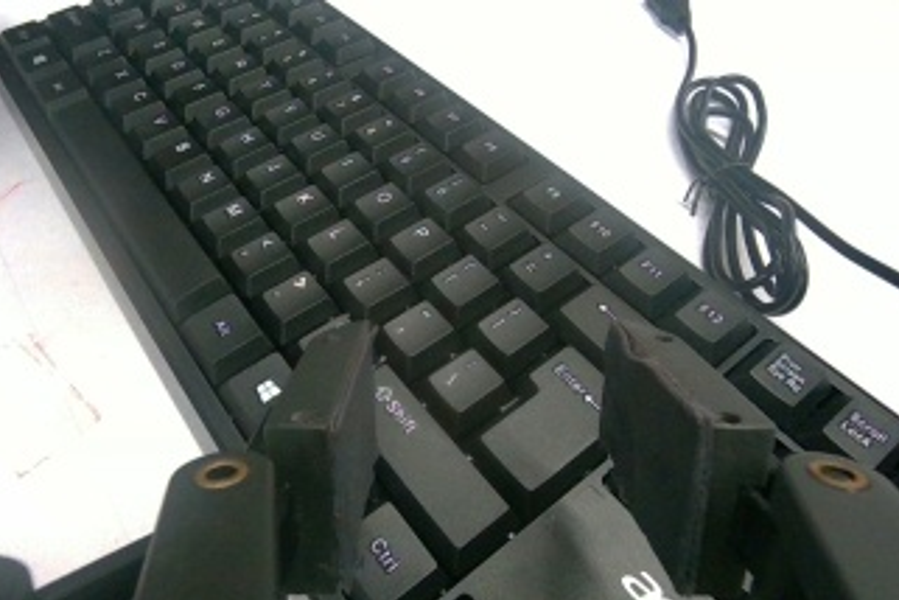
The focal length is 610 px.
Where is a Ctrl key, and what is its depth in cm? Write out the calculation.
Pixel: (399, 578)
Opposite edges: (351, 596), (420, 544)
Size in the image = sqrt((420 - 351)**2 + (596 - 544)**2) = 86 px
Actual size ~ 1.7 cm
Depth = focal length * actual size / size in the image = 610 * 1.7 / 86 = 12.1 cm
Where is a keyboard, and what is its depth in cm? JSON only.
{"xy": [306, 197], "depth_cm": 18.1}
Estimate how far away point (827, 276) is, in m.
0.190
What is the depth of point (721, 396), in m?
0.076
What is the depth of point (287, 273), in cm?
16.7
